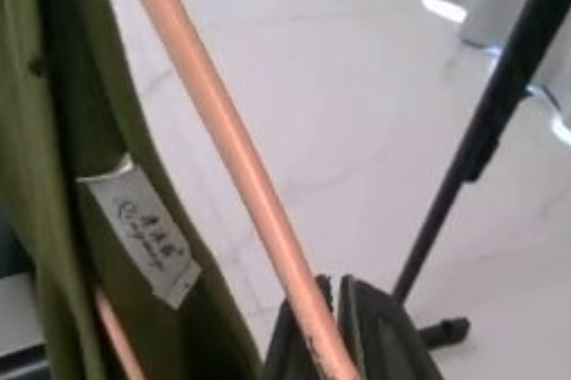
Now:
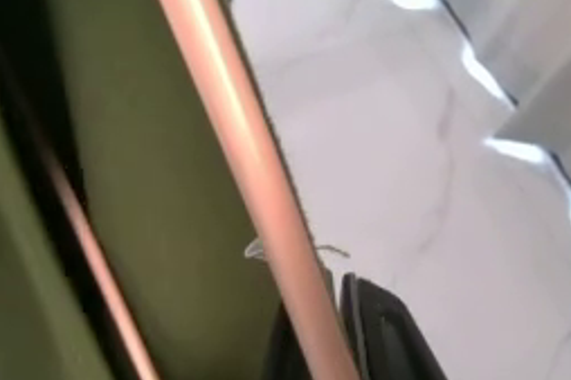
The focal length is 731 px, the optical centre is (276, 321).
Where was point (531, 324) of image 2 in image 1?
out of view
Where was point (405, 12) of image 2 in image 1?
out of view
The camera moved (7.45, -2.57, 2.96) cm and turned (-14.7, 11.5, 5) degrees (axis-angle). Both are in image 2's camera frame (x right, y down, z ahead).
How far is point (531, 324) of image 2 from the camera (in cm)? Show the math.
Match in image 1: out of view, so can't triangulate
Depth ≈ 136.4 cm
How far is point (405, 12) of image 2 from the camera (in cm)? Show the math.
Match in image 1: out of view, so can't triangulate
Depth ≈ 154.7 cm
